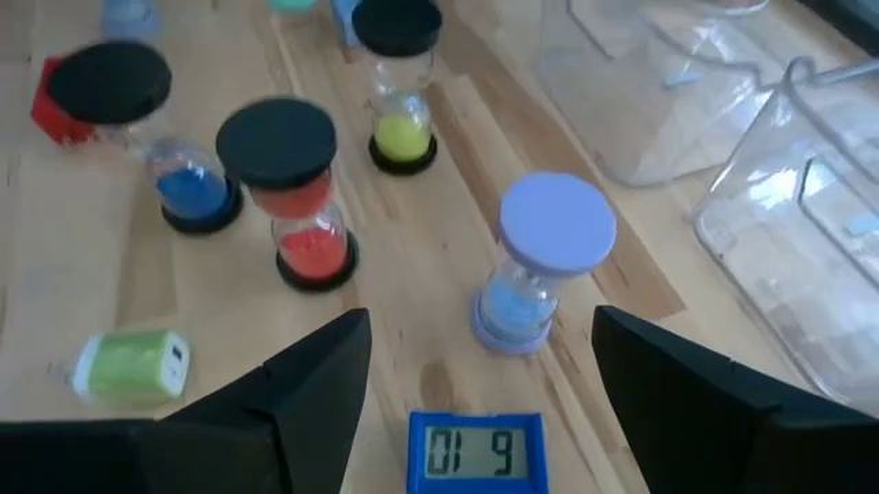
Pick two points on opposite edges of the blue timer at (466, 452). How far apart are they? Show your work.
Actual size ≈ 6.2 cm
Endpoints: (408, 452), (545, 452)
Size in pixels = 545 - 408 = 137 px
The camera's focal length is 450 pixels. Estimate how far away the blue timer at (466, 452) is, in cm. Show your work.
Depth = focal length × actual size / size in pixels = 450 × 6.2 / 137 = 20.4 cm
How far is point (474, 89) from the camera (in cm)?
34.5
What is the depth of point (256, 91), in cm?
32.9
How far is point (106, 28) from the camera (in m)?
0.343
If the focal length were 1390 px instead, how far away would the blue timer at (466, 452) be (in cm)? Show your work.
Depth = focal length × actual size / size in pixels = 1390 × 6.2 / 137 = 62.9 cm
